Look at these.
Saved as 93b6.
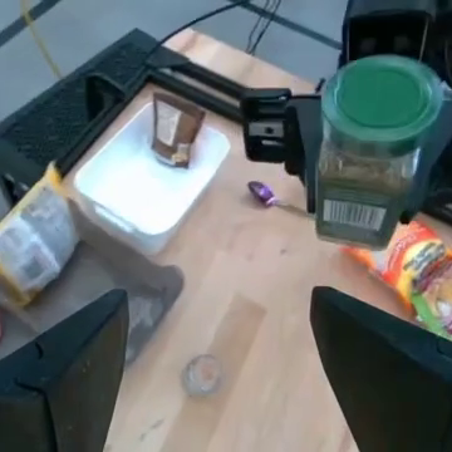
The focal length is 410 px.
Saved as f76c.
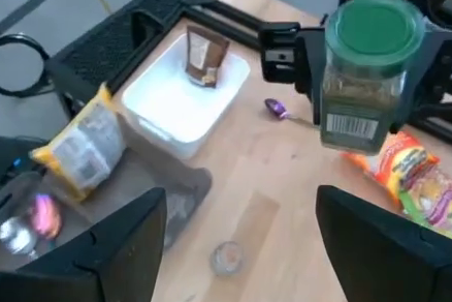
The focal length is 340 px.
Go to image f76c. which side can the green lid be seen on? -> Right.
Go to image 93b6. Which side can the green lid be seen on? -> Right.
